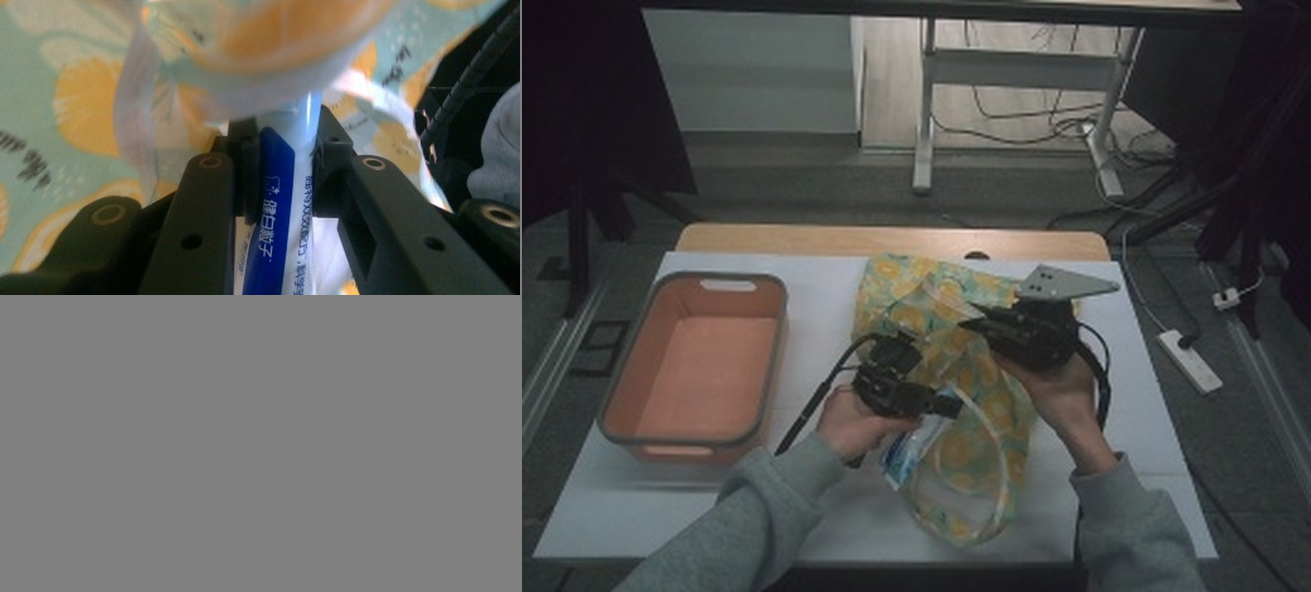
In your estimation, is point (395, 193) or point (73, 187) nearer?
point (395, 193)

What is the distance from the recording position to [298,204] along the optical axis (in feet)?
0.287

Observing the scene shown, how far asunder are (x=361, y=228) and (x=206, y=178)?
4.7 cm

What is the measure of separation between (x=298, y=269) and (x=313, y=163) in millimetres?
34

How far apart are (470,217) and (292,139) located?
5.0 cm

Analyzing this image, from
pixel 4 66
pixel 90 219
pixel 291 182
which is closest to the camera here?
pixel 90 219

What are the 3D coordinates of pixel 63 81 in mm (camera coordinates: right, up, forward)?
(-107, 36, 147)

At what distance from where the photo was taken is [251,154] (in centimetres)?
8.6

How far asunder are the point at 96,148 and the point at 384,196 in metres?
0.142

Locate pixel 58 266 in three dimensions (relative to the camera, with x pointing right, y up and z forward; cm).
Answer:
(-3.6, -2.1, 4.8)

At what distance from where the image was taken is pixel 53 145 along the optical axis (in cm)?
13.6

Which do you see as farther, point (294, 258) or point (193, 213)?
point (294, 258)

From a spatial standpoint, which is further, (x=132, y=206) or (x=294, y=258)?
(x=294, y=258)

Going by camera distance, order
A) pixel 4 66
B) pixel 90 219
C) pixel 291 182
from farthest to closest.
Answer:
pixel 4 66
pixel 291 182
pixel 90 219

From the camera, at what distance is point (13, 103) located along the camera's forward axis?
0.132 m

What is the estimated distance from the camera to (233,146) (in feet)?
0.292

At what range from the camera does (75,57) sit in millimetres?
154

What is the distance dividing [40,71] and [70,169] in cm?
5.5

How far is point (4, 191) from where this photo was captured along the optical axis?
0.394 ft

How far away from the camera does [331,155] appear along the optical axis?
85 millimetres

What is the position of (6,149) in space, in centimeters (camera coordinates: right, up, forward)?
(-11.8, -0.1, 12.5)

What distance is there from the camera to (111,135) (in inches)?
5.94

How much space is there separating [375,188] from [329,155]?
0.020 meters
